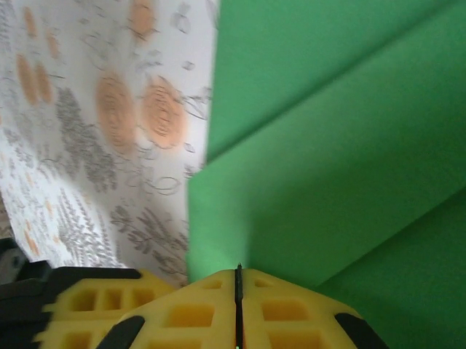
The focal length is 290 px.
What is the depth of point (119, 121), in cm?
14.3
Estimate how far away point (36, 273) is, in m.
0.150
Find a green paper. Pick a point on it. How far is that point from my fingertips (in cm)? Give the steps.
Where the fingertips would meet: at (238, 282), depth ≈ 9.3 cm
Green paper: at (352, 165), depth ≈ 5.8 cm
Forward = object depth − fingertip depth = 5.8 − 9.3 = -3.5 cm
Right of the fingertips ≈ 2.3 cm
Down from the fingertips ≈ -3.7 cm
Total distance = √(forward² + right² + down²) = √((-3.5)² + 2.3² + (-3.7)²) = 5.6 cm
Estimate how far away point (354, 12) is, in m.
0.060
